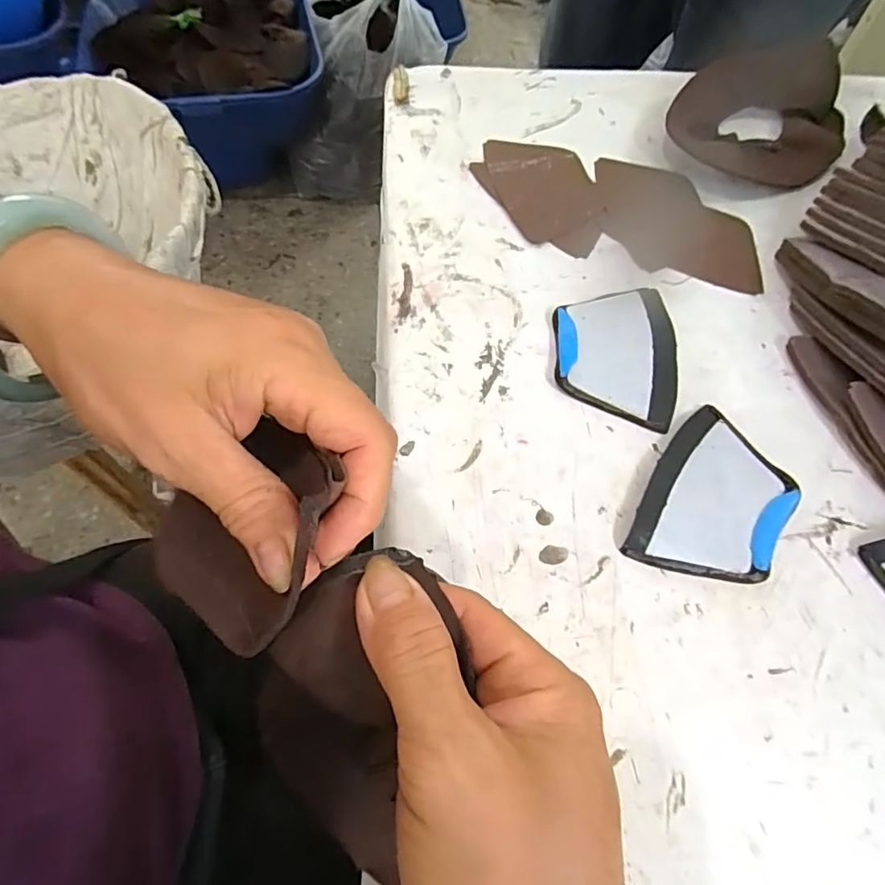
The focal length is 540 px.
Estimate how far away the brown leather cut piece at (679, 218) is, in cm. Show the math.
Opposite edges: (595, 163), (762, 292)
True size ≈ 15.9 cm
Size in pixels = √((762 − 595)² + (292 − 163)²) = 211 px
Depth = focal length × true size / size in pixels = 540 × 15.9 / 211 = 40.7 cm
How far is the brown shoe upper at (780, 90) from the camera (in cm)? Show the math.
Opposite edges: (665, 117), (843, 117)
True size ≈ 14.5 cm
Size in pixels = 843 − 665 = 178 px
Depth = focal length × true size / size in pixels = 540 × 14.5 / 178 = 44.0 cm
